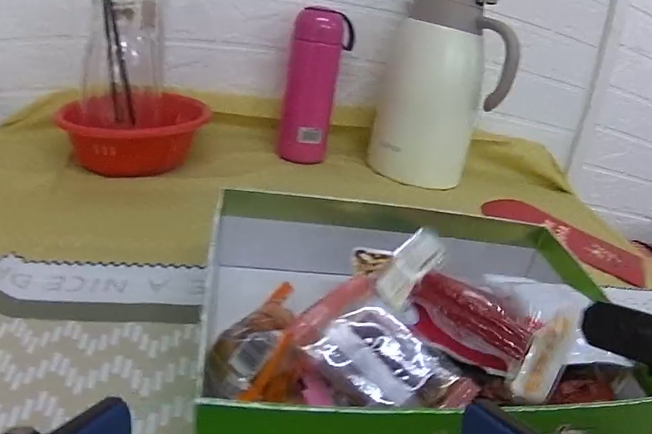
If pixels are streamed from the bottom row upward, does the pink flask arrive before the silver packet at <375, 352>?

no

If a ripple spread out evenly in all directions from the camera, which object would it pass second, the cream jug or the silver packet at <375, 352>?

the cream jug

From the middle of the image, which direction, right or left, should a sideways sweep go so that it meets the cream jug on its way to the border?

right

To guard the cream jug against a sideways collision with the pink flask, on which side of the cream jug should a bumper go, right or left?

left

